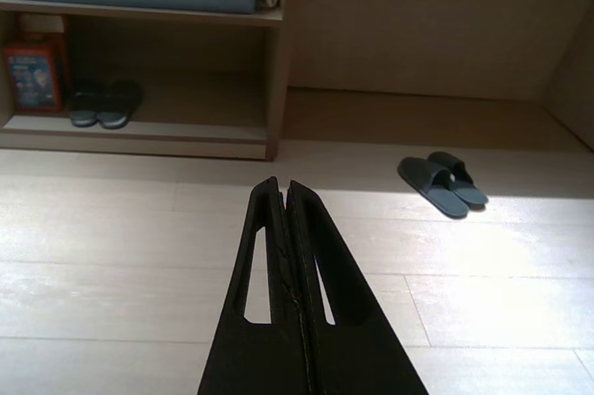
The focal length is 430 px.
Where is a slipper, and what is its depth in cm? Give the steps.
Pixel: (422, 173)
Opposite edges: (406, 158), (468, 211)
Apparent size = sqrt((468 - 406)^2 + (211 - 158)^2) = 82 px
Real size: about 25.2 cm
Depth = focal length * real size / apparent size = 430 * 25.2 / 82 = 132.1 cm
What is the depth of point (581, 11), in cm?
157.0
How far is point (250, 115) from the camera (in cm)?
139.4
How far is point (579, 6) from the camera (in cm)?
156.0
